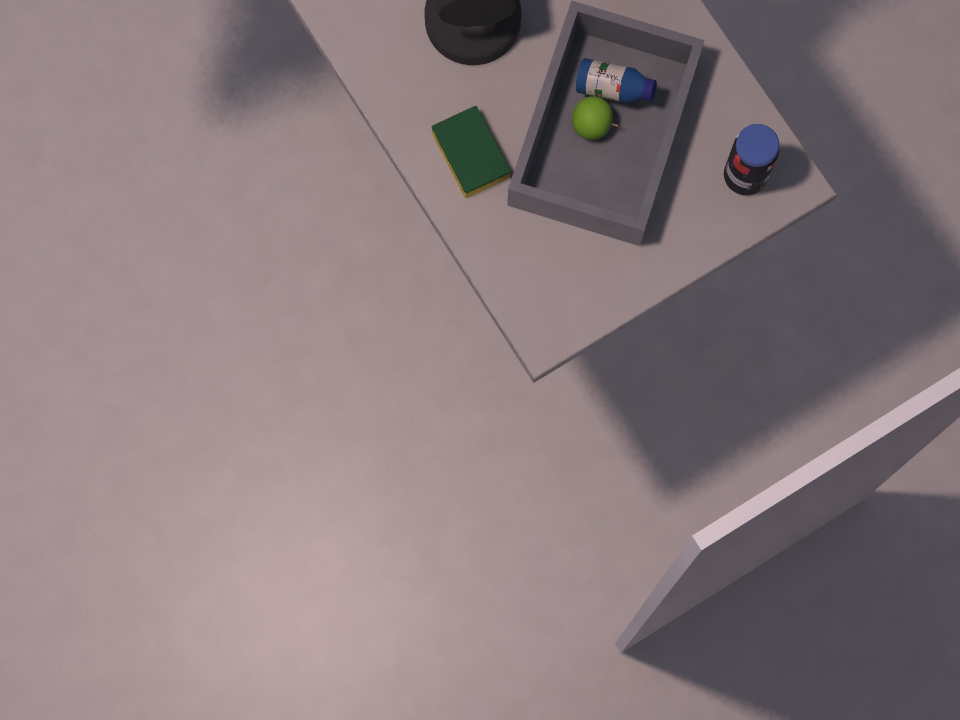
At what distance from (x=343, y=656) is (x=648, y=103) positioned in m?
1.257

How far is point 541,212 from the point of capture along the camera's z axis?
282.1cm

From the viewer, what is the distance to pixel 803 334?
12.203ft

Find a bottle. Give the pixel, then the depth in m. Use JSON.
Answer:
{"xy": [613, 82], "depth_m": 2.802}

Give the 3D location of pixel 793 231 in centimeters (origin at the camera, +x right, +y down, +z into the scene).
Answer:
(60.0, -24.6, 376.7)

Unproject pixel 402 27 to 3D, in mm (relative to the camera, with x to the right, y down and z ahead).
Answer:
(-114, -491, 2905)

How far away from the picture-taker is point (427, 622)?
11.792 feet

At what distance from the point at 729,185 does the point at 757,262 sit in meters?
0.938

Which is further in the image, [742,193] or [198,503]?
[198,503]

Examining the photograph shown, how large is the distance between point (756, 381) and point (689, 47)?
1.024m

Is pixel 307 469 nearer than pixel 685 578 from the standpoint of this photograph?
No

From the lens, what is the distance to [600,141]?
2860mm

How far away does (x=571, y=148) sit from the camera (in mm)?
2858

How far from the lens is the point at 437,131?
2.836 m

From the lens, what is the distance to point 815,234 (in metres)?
3.765

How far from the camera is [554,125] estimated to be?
286.6 centimetres

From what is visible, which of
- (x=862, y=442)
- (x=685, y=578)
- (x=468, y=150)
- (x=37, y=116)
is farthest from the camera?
(x=37, y=116)

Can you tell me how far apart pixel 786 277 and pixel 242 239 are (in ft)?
3.414
